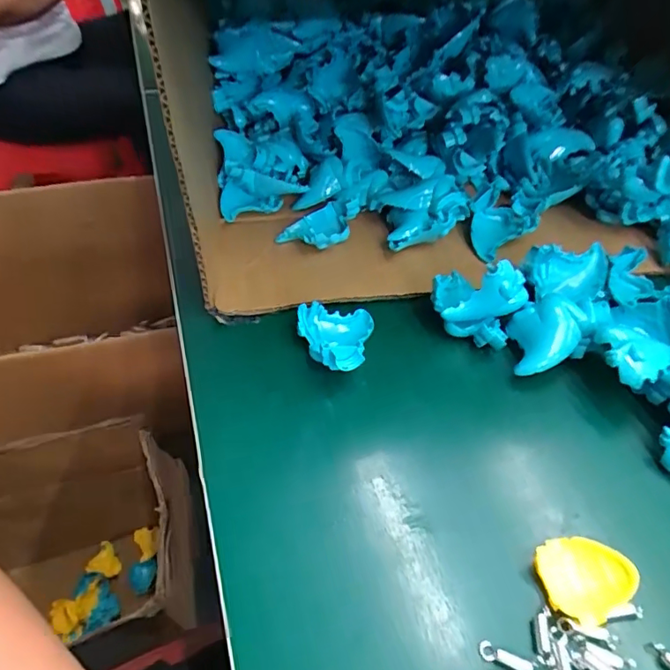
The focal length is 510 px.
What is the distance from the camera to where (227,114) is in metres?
0.53

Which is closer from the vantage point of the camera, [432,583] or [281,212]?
[432,583]

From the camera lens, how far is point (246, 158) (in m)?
0.50

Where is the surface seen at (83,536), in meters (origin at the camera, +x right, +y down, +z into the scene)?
(-0.454, 0.363, 0.922)

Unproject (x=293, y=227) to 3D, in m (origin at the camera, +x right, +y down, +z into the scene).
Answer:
(-0.037, -0.097, 0.457)

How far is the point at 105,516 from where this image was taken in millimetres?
909

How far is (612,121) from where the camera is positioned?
47.4cm

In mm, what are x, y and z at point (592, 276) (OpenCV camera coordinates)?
(198, -45, 391)

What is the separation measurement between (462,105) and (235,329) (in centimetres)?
30.2

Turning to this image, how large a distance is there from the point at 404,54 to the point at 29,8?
100.6cm

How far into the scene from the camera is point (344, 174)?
19.31 inches

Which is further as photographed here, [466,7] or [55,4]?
[55,4]

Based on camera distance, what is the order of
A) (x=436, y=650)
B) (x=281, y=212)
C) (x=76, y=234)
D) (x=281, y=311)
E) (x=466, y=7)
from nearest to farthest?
(x=436, y=650)
(x=281, y=311)
(x=281, y=212)
(x=466, y=7)
(x=76, y=234)

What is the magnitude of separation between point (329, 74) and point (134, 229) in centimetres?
65.5

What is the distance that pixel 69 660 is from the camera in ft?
0.86

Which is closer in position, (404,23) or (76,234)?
(404,23)

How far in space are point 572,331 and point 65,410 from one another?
2.495ft

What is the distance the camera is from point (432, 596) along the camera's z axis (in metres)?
0.26

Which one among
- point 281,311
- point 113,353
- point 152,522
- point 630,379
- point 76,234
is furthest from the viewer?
point 76,234

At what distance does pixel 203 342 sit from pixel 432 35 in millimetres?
452

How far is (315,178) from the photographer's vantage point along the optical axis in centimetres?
49.9

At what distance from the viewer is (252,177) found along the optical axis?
0.47 meters

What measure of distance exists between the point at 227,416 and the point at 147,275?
81.4cm
